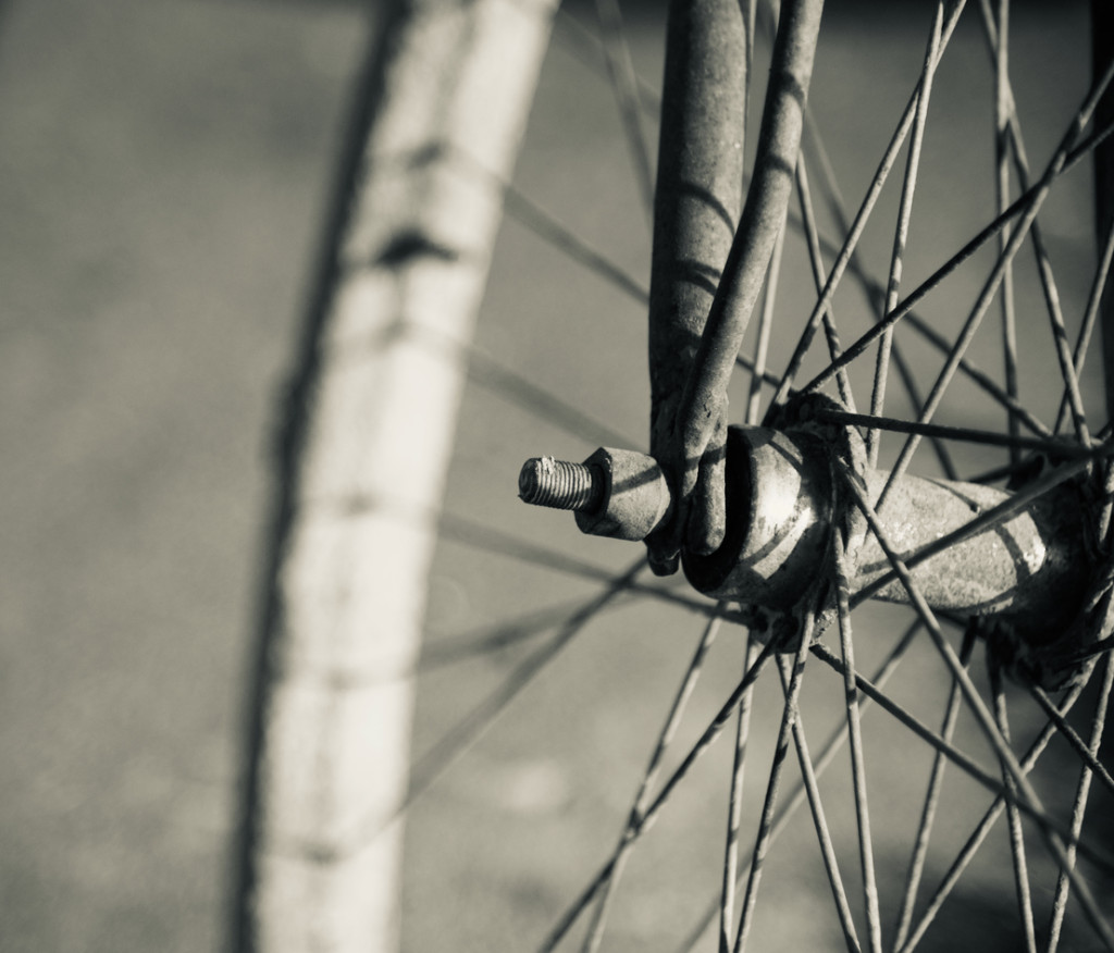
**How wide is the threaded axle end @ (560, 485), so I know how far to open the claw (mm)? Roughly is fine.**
9 mm

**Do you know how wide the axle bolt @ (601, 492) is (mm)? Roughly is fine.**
17 mm

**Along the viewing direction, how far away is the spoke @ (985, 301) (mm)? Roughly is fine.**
287 mm

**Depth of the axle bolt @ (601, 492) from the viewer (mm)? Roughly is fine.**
256 mm

